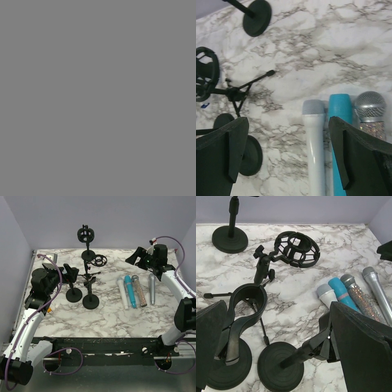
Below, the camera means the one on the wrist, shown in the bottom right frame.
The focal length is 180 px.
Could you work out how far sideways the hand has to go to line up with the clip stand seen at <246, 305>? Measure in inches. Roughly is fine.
left 4 in
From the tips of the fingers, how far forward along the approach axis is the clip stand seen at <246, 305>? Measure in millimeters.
178 mm
